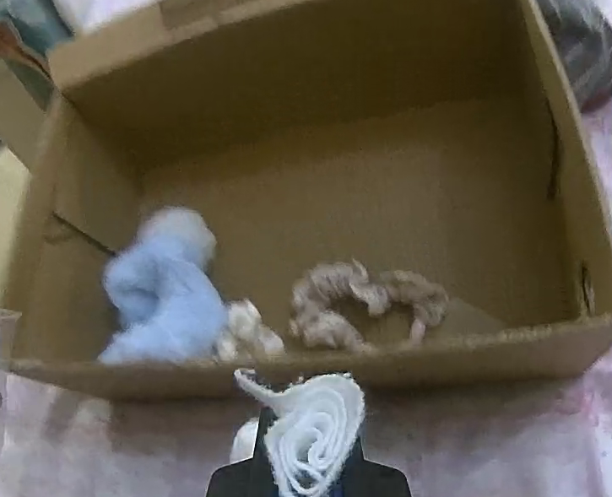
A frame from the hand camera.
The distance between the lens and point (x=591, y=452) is 18.0 centimeters.
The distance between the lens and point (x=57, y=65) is 31.0 centimeters.
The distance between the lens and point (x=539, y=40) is 19.6 centimeters.
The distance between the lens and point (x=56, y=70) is 30.8 centimeters.
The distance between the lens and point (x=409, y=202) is 29.5 centimeters.
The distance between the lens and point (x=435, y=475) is 20.1 centimeters.
